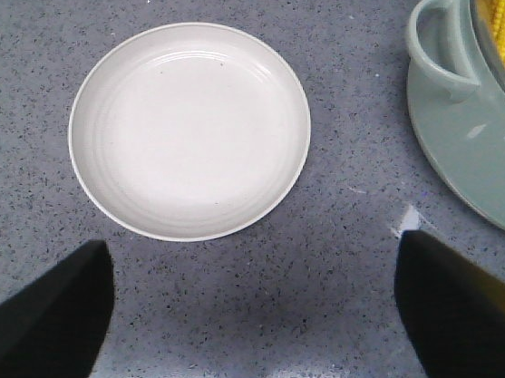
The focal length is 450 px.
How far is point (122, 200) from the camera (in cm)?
35.2
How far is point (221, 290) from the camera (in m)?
0.342
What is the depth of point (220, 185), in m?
0.366
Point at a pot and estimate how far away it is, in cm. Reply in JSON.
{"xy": [482, 135], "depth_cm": 29.2}
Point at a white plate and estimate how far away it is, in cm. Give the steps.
Pixel: (189, 125)
Edges: (69, 131), (309, 131)
Span in the image = 309 - 69 = 240 px
Actual span ≈ 19.2 cm
Depth = focal length · actual span / span in the image = 450 · 19.2 / 240 = 36.0 cm
